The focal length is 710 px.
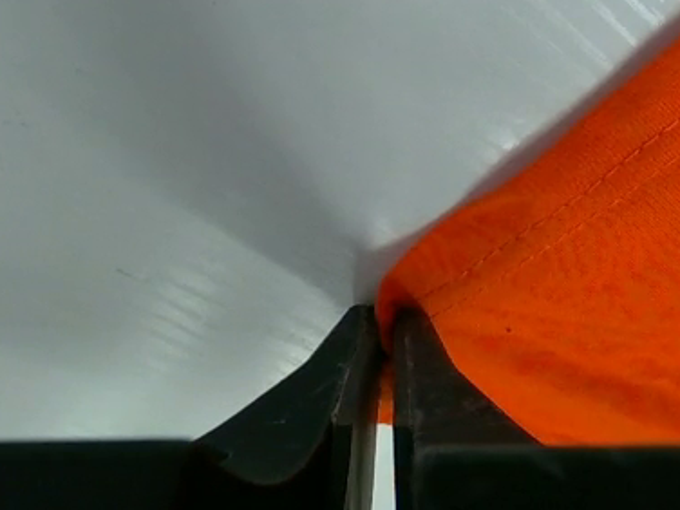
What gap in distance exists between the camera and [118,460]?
35 millimetres

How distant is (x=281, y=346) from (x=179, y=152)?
5.1cm

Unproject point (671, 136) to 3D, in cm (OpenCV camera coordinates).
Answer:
(5.4, -1.9, 11.0)

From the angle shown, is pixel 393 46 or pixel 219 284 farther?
pixel 219 284

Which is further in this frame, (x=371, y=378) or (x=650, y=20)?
(x=371, y=378)

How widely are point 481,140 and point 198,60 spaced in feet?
0.16

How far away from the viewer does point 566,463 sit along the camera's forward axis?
0.03m

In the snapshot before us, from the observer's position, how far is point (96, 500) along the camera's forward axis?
0.03 m

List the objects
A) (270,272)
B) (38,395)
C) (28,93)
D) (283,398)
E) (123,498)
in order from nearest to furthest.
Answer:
(123,498), (283,398), (28,93), (270,272), (38,395)

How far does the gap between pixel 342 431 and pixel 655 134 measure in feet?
0.23

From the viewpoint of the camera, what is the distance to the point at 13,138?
0.13 metres

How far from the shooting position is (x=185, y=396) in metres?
0.17

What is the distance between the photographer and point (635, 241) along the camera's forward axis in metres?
0.12

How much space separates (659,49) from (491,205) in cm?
3.8

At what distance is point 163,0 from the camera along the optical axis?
10.9 centimetres

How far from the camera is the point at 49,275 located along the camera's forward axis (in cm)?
15.0

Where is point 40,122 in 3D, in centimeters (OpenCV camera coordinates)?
(-5.1, -2.3, 12.6)

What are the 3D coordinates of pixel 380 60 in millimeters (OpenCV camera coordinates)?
(7, -31, 111)

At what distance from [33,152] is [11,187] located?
1.0cm

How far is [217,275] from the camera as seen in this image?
14.6 cm

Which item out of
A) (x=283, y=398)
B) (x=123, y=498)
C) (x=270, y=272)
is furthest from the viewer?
(x=270, y=272)

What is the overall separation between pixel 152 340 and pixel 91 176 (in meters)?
0.04

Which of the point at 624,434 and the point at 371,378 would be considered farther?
the point at 624,434
